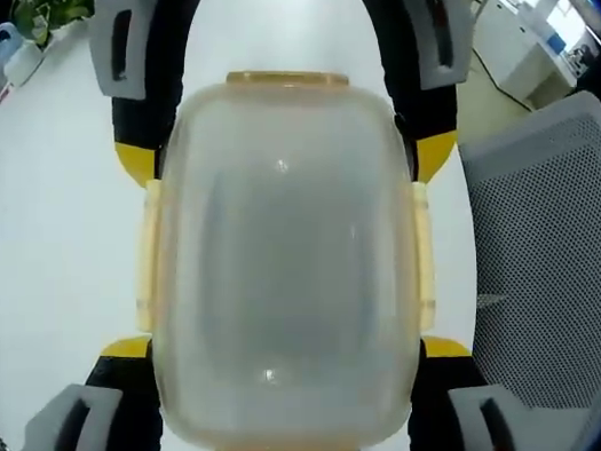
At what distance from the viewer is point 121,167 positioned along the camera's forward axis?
0.16 metres

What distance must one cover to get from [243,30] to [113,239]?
0.26 metres

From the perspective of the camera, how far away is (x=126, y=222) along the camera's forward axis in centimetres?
15.2

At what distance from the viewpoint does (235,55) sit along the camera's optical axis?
197mm

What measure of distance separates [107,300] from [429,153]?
0.23 metres

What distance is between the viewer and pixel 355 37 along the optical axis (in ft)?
0.72

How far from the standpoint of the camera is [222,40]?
203 mm

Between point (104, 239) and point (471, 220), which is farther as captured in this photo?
point (471, 220)

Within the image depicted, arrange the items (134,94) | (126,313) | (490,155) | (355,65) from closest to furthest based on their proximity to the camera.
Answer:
(134,94)
(126,313)
(490,155)
(355,65)

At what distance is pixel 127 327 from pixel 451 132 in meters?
0.23

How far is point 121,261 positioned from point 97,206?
58mm

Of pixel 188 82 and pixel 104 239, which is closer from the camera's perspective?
pixel 104 239

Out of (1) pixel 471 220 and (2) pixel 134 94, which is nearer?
(2) pixel 134 94

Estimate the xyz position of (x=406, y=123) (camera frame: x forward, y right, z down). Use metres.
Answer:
(0.089, 0.045, -0.043)

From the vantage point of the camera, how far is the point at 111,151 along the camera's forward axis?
16.5cm

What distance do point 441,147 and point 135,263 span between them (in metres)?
0.20

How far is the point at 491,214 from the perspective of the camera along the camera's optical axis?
18.7 centimetres

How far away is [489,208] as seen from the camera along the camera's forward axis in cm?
18.9

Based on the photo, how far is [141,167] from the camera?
93 millimetres

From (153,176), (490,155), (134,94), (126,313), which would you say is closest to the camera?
(134,94)

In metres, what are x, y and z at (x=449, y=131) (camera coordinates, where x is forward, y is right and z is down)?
(0.087, 0.066, -0.042)

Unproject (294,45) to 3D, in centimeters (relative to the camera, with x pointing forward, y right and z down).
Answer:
(20.5, -0.5, -19.1)

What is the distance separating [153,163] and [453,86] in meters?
0.13
